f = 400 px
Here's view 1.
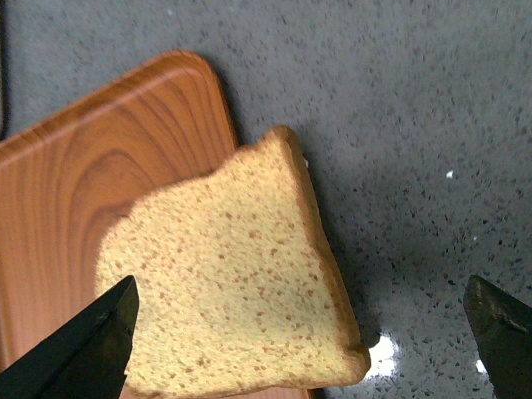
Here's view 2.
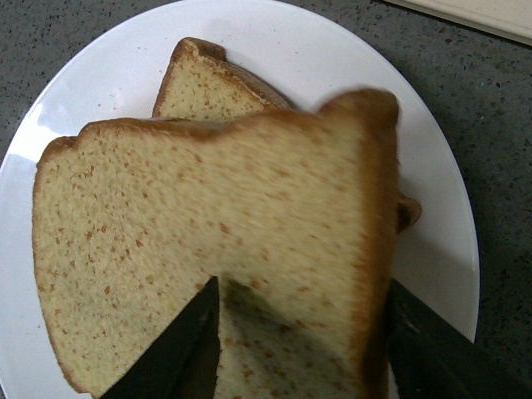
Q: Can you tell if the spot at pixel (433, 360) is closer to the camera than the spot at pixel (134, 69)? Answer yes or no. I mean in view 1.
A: yes
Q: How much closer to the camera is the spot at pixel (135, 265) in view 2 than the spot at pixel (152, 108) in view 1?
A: 0.120 m
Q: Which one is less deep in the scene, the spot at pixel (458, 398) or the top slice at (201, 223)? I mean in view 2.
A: the spot at pixel (458, 398)
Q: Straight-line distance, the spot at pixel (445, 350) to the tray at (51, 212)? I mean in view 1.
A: 0.252 m
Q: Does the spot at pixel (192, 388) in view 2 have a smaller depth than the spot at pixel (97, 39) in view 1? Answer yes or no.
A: yes
